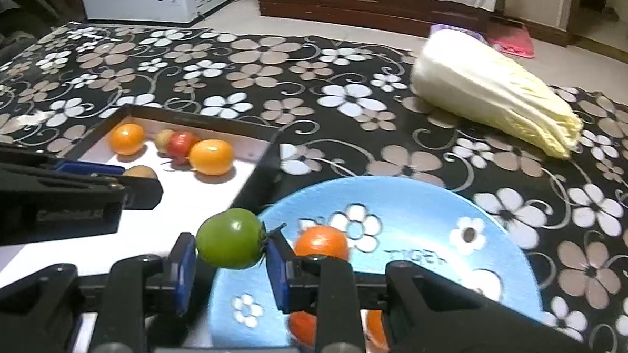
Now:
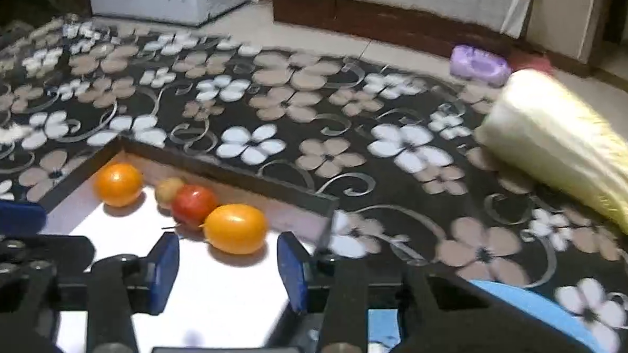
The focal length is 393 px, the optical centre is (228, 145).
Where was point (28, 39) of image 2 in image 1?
[38, 44]
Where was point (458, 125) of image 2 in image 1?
[397, 82]
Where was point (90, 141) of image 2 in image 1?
[102, 115]
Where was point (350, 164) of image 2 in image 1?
[302, 114]
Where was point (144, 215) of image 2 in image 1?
[147, 159]
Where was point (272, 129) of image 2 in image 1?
[243, 94]
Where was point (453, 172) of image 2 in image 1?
[387, 114]
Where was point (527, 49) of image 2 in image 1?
[505, 22]
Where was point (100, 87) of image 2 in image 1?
[106, 76]
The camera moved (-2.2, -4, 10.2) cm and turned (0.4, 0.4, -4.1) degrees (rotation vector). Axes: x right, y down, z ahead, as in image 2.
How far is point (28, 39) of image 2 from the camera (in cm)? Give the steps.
In image 1: (38, 44)
Lens distortion: too large to triangulate
Estimated depth ≈ 64.4 cm
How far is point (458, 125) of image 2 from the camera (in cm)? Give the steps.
In image 1: (397, 82)
Lens distortion: too large to triangulate
Estimated depth ≈ 34.5 cm
